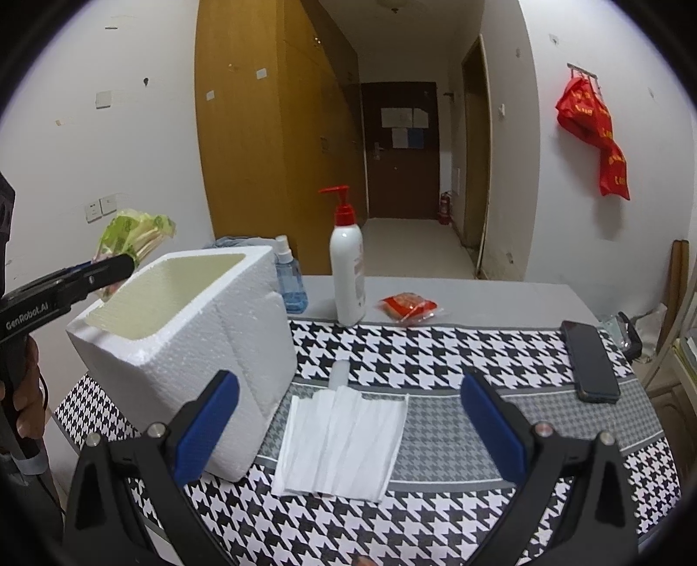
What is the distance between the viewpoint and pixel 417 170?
10.969 feet

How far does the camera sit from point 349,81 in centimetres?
233.8

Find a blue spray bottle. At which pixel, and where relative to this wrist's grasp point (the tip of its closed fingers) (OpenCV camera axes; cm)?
[289, 279], offset (-9.6, -6.3, 29.0)

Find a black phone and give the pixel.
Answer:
[591,361]

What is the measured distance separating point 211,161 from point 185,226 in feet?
1.410

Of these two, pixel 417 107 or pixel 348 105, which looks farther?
pixel 417 107

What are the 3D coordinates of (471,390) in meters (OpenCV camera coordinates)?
(0.049, 0.038, 0.095)

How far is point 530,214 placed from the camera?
1.060 meters

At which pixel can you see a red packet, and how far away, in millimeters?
(410, 308), 390 millimeters

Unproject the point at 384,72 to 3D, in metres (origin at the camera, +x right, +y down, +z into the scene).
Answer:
(0.489, -3.068, 2.677)

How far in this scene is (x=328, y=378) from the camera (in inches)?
12.24

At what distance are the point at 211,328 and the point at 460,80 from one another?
3.151 meters

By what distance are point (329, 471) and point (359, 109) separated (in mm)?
3837

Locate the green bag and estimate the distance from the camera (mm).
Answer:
[130, 230], 151 mm

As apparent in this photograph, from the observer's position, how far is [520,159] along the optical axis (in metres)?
1.088

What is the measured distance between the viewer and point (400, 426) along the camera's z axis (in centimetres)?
24.1

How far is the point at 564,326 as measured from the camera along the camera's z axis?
0.321 metres

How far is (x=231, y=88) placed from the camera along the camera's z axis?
1.053 metres

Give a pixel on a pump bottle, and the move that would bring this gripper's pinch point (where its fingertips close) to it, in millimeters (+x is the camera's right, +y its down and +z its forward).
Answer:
(347, 265), offset (-3, -77, 222)

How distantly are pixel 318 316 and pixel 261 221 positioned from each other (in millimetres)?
1232

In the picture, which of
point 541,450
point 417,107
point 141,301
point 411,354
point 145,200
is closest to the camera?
point 541,450

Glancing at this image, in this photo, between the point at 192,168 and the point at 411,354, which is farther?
the point at 192,168
